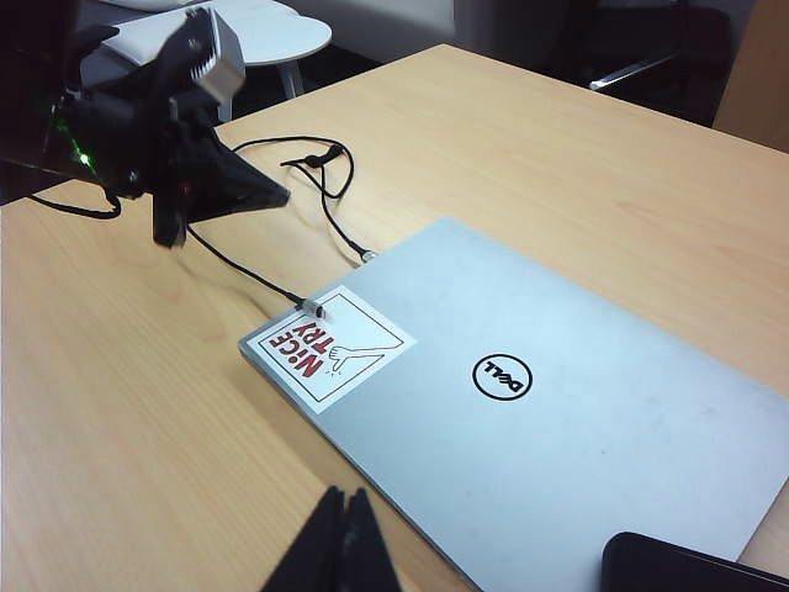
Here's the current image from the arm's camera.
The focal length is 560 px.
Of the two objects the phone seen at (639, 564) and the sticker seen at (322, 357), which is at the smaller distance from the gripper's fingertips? the phone
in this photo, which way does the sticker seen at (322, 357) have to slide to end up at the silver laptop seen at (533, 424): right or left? right
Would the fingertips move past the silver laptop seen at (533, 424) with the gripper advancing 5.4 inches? no
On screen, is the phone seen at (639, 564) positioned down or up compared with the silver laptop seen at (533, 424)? down
